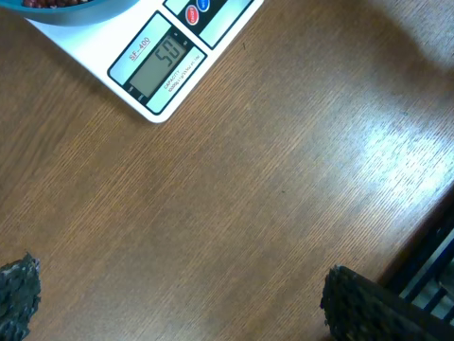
**Question:** Estimate the left/right move needed to align the gripper with the scale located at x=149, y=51. Use cm.
**Answer:** left by 3.1 cm

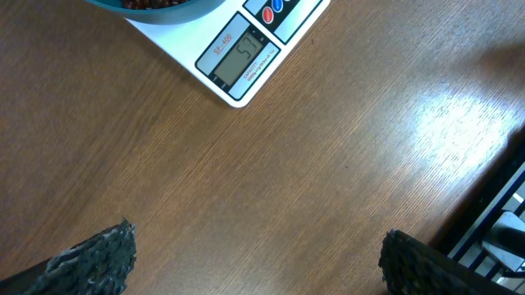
**Question:** Estimate the left/right move needed to align the gripper with the bowl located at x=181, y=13. Use cm.
**Answer:** left by 6.1 cm

